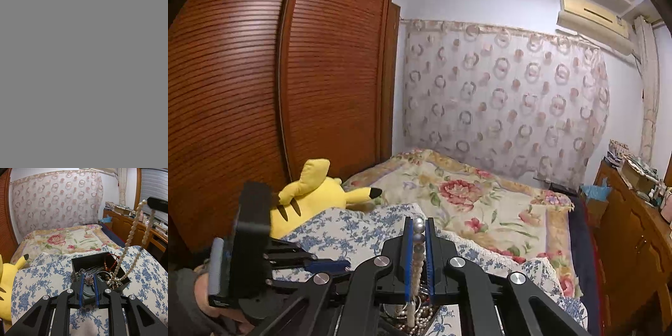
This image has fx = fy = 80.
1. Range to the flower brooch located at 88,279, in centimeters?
About 22.0 cm
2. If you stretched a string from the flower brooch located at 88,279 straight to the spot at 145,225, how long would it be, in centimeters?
About 148.7 cm
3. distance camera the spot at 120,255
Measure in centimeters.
About 33.3 cm
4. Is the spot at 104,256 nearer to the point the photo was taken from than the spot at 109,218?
Yes
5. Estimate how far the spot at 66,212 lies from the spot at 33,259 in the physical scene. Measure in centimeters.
About 151.9 cm
